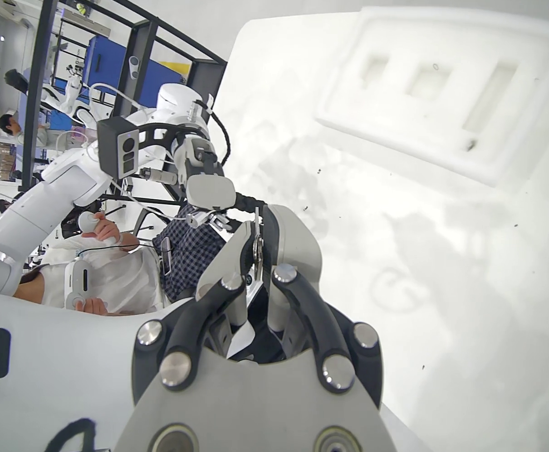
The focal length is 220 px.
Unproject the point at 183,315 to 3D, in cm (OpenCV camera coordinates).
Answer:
(-2.9, 2.9, 6.9)

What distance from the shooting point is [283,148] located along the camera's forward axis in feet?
1.680

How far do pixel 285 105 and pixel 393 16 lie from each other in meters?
0.254

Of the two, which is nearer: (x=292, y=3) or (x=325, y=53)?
(x=325, y=53)

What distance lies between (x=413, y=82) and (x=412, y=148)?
0.106 m

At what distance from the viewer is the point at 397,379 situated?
355 mm

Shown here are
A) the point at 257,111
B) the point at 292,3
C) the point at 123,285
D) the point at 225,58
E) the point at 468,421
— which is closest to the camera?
the point at 468,421

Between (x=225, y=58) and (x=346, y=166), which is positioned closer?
(x=346, y=166)

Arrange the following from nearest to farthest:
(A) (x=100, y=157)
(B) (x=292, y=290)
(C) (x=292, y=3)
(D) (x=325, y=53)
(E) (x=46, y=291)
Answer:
1. (B) (x=292, y=290)
2. (A) (x=100, y=157)
3. (D) (x=325, y=53)
4. (E) (x=46, y=291)
5. (C) (x=292, y=3)

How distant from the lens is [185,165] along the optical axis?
26.9 centimetres

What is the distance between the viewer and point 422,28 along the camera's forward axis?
0.302 metres

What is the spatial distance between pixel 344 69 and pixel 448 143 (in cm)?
22.7

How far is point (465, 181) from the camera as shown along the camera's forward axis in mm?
304

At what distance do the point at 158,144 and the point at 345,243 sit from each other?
36.2 cm

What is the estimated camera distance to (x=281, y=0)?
1.211 m

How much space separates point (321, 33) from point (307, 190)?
0.339m

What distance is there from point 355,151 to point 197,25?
2366mm

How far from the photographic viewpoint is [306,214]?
1.551 ft

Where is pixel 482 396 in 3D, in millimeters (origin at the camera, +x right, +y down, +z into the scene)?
(294, 240, 282)

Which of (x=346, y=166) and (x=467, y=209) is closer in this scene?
(x=467, y=209)

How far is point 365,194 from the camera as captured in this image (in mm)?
394

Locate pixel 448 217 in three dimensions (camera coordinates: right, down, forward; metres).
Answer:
(0.257, -0.012, 0.318)

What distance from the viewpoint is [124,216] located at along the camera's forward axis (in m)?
3.113
